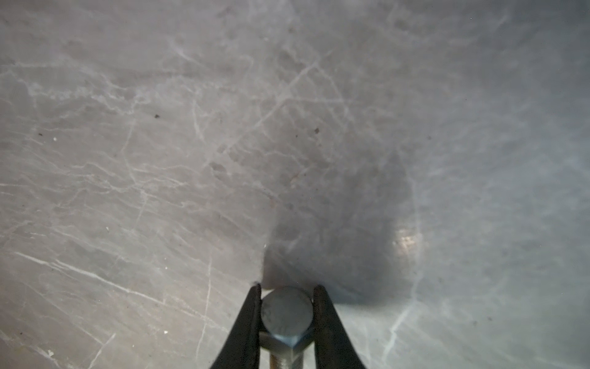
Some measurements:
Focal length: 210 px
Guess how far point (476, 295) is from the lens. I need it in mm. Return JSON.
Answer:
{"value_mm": 81}
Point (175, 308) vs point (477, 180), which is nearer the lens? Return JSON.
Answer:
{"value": "point (477, 180)"}
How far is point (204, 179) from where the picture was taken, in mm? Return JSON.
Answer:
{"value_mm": 96}
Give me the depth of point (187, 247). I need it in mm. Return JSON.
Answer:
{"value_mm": 109}
